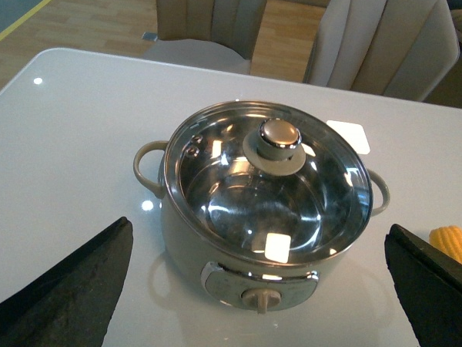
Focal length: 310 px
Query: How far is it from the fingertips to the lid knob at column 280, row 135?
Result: Straight-line range from the fingertips to the lid knob at column 280, row 135: 0.214 meters.
